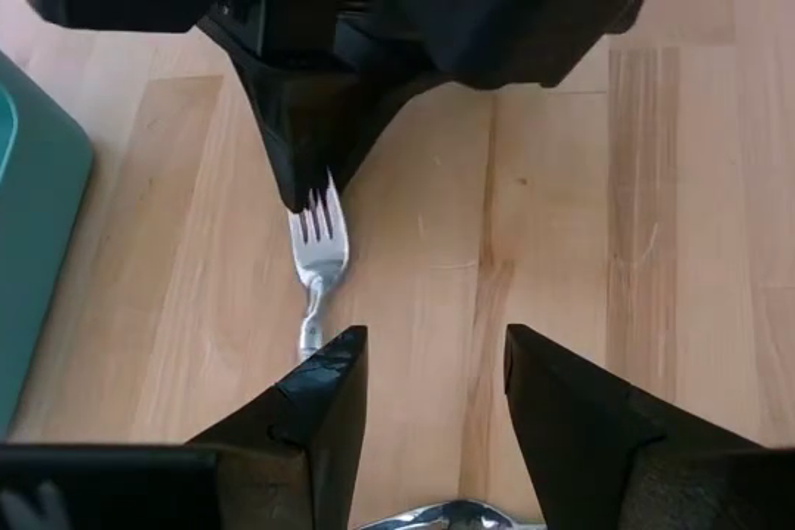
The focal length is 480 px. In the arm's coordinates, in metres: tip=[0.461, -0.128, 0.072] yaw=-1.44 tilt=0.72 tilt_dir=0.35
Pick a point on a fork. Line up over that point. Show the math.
Fork: pixel (318, 227)
Going straight down, the gripper lands at: (452, 389)
Offset right in the picture ≈ -0.054 m
Offset up in the picture ≈ 0.069 m
Picture right, in the arm's axes = (cos(yaw), sin(yaw)) = (cos(-1.44), sin(-1.44)) = (0.130, -0.991)
Picture up, in the arm's axes = (-sin(yaw), cos(yaw)) = (0.991, 0.130)
Move = offset right · picture right + offset up · picture up = -0.054 · (0.130, -0.991) + 0.069 · (0.991, 0.130) = (0.061, 0.062) m
Target = tip + move = (0.461, -0.128) + (0.061, 0.062) = (0.522, -0.066) m
Length of the move = √(0.061² + 0.062²) = 0.087 m
Lined up before the move (within 0.02 m)? 0.087 ≥ 0.02, so no
